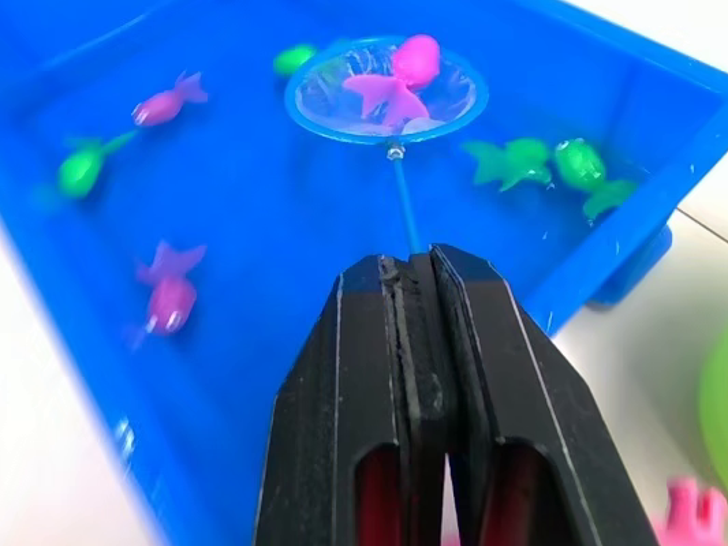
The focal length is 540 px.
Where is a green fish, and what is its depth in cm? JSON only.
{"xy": [516, 163], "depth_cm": 22.2}
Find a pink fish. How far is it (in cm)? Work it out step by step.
Pixel: (159, 108)
Edge pixels: (134, 118), (199, 84)
Span in pixels = √((199 - 134)² + (118 - 84)²) = 73 px
True span ≈ 3.8 cm
Depth = focal length × true span / span in pixels = 540 × 3.8 / 73 = 28.1 cm
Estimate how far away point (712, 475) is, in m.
0.163
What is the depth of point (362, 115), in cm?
20.0
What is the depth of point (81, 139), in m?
0.267
